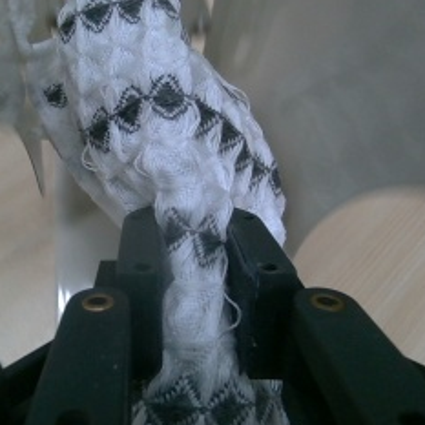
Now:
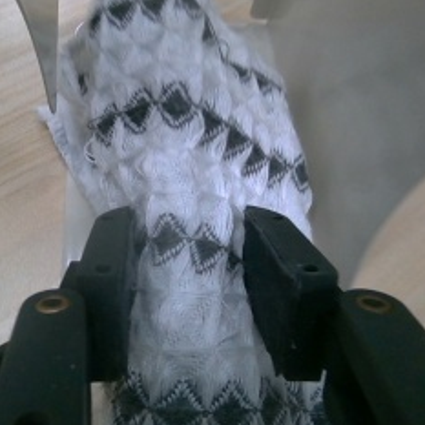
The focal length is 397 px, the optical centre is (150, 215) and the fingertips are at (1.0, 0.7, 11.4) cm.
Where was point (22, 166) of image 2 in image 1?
[17, 233]
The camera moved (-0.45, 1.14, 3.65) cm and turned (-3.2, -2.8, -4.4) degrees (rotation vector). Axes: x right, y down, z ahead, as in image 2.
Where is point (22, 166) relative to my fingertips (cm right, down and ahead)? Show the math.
Same point in image 1: (17, 233)
Lens distortion: small
Corrected for the turn = (17, 233) rotated by (3.2, 2.8, 4.4) degrees = (38, 201)
Disparity in y = 201 - 166 = 35 px
Pixels from centre = 201 - 215 = -14 px
Depth = (focal length × move down - pixels from centre × move ahead) / disparity = (397 × 1.14 - (-14) × 3.65) / 35 = (452.58 - (-51.1)) / 35 = 503.68 / 35 = 14.4 cm
Right of the camera = (x - centre x) × depth / focal length = (22 - 150) × 14.4 / 397 = -4.6 cm
Down from the camera = (y - centre y) × depth / focal length = (166 - 215) × 14.4 / 397 = -1.8 cm
Offset = (right, down, depth) - fingertips = (-4.6, -1.8, 14.4) - (1.0, 0.7, 11.4) = (-5.6, -2.5, 3.0) cm
Is that point where the fingertips would close? no
